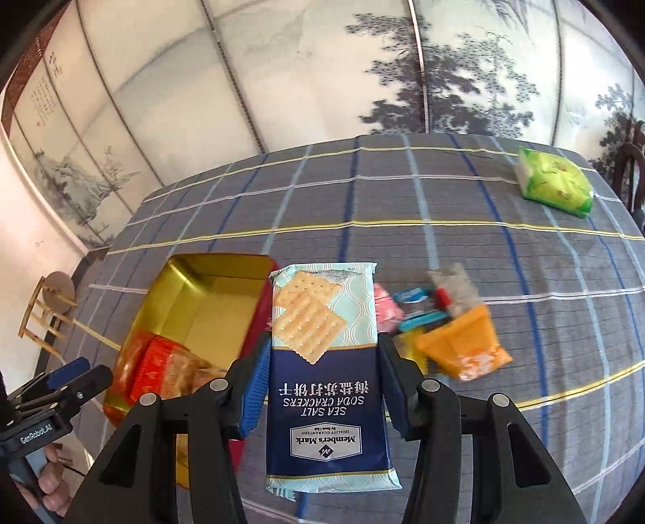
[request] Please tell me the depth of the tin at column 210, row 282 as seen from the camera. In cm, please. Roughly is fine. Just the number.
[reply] 31
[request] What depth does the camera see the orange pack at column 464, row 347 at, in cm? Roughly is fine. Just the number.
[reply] 16
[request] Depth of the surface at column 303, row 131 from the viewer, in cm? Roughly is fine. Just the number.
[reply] 63
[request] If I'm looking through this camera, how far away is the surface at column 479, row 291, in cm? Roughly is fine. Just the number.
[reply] 21
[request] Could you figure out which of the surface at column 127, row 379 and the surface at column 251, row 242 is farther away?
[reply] surface at column 251, row 242
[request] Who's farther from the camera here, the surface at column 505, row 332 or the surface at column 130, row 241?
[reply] surface at column 130, row 241
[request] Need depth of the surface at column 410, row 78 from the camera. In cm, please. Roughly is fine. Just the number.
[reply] 44
